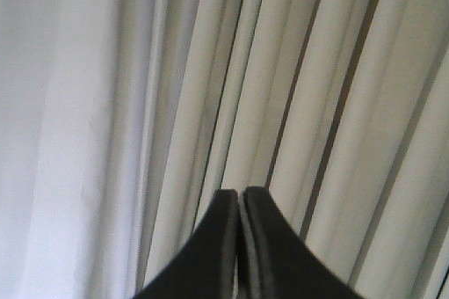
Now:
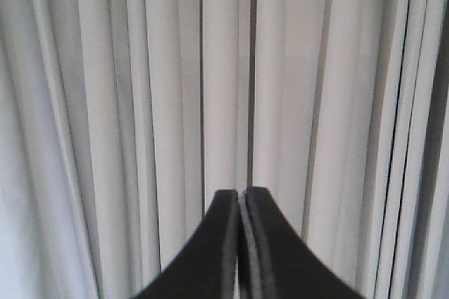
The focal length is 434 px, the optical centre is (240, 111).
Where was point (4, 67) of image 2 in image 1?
[114, 84]
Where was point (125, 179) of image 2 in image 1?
[186, 206]
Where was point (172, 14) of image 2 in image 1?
[271, 72]
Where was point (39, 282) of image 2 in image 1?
[88, 280]
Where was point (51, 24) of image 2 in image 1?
[162, 56]
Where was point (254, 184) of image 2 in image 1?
[305, 247]
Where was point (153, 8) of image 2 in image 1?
[255, 63]
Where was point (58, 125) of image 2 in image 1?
[143, 144]
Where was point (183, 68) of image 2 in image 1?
[266, 121]
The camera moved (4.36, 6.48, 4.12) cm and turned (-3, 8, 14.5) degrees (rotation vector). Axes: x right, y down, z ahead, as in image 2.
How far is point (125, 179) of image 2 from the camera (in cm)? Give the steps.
In image 1: (186, 206)
Lens distortion: small
Corrected for the turn = (186, 206) rotated by (3, -8, -14.5) degrees = (148, 203)
Disparity in y = 203 − 179 = 24 px
Pixels from centre = 203 − 111 = 92 px
Depth = (focal length × move down − pixels from centre × move ahead) ÷ disparity = (434 × 6.48 − 92 × 4.12) ÷ 24 = (2812.32 − 379.04) ÷ 24 = 2433.28 ÷ 24 = 101.4 cm
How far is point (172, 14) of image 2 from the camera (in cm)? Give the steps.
In image 1: (271, 72)
Lens distortion: small
Corrected for the turn = (271, 72) rotated by (3, -8, -14.5) degrees = (197, 50)
Disparity in y = 50 − 14 = 36 px
Pixels from centre = 50 − 111 = -61 px
Depth = (focal length × move down − pixels from centre × move ahead) ÷ disparity = (434 × 6.48 − (-61) × 4.12) ÷ 36 = (2812.32 − (-251.32)) ÷ 36 = 3063.64 ÷ 36 = 85.1 cm
